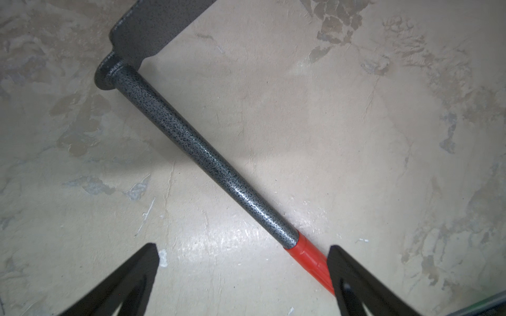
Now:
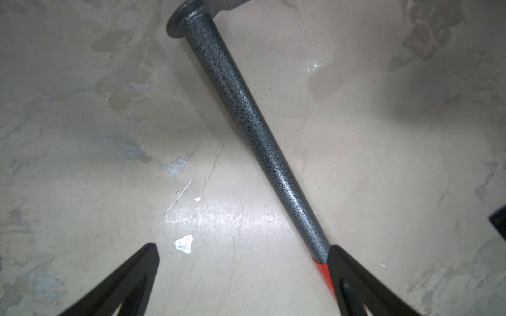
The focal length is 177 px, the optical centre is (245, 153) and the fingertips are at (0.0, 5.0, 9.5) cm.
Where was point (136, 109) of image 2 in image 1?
[93, 152]
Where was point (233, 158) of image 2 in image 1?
[186, 173]
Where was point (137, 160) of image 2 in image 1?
[103, 194]
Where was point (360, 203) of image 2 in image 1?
[322, 185]
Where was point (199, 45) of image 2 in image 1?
[125, 91]
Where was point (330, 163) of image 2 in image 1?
[279, 155]
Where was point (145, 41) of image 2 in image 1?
[91, 97]
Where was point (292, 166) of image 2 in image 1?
[243, 168]
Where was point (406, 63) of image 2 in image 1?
[326, 51]
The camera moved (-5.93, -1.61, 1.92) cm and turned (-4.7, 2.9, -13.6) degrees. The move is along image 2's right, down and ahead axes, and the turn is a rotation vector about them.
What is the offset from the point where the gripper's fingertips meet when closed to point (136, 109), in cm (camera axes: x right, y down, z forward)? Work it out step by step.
In image 1: (93, 152)
Lens distortion: small
With the camera's turn undone = (93, 152) rotated by (4.7, -2.9, 13.6) degrees = (81, 98)
Parallax in x = 81 − 136 = -55 px
Pixels from centre = 81 − 245 = -164 px
Depth = (focal length × move right − pixels from centre × move ahead) / parallax = (177 × (-5.93) − (-164) × 1.92) / (-55) = (-1049.61 − (-314.88)) / (-55) = -734.73 / (-55) = 13.4 cm
Right of the camera = (x − centre x) × depth / focal length = (136 − 245) × 13.4 / 177 = -8.3 cm
Down from the camera = (y − centre y) × depth / focal length = (109 − 153) × 13.4 / 177 = -3.3 cm
From the fingertips = (right, down, depth) − fingertips = (-8.3, -3.3, 13.4) − (0.0, 5.0, 9.5) = (-8.3, -8.3, 3.9) cm
Would closing now pinch that exact spot? no
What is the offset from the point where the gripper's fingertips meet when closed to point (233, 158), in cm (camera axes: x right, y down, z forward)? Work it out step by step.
In image 1: (186, 173)
Lens distortion: small
With the camera's turn undone = (186, 173) rotated by (4.7, -2.9, 13.6) degrees = (175, 143)
Parallax in x = 175 − 233 = -58 px
Pixels from centre = 175 − 245 = -70 px
Depth = (focal length × move right − pixels from centre × move ahead) / parallax = (177 × (-5.93) − (-70) × 1.92) / (-58) = (-1049.61 − (-134.4)) / (-58) = -915.21 / (-58) = 15.8 cm
Right of the camera = (x − centre x) × depth / focal length = (233 − 245) × 15.8 / 177 = -1.1 cm
Down from the camera = (y − centre y) × depth / focal length = (158 − 153) × 15.8 / 177 = 0.4 cm
From the fingertips = (right, down, depth) − fingertips = (-1.1, 0.4, 15.8) − (0.0, 5.0, 9.5) = (-1.1, -4.6, 6.3) cm
Would closing now pinch that exact spot? no
